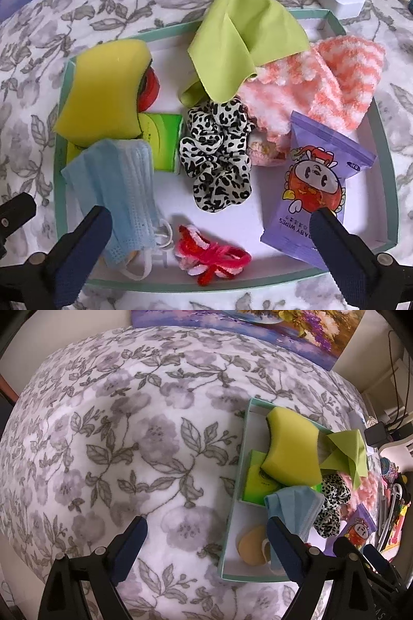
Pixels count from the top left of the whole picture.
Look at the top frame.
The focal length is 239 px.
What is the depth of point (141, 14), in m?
0.27
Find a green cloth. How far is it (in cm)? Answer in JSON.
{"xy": [240, 39], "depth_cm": 17.8}
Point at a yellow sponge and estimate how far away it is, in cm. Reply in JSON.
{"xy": [105, 92], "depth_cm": 17.7}
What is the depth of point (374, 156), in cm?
11.7
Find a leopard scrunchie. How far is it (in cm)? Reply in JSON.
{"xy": [216, 154], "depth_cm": 18.7}
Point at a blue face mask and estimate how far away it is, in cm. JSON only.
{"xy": [119, 187], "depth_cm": 15.8}
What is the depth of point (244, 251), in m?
0.17
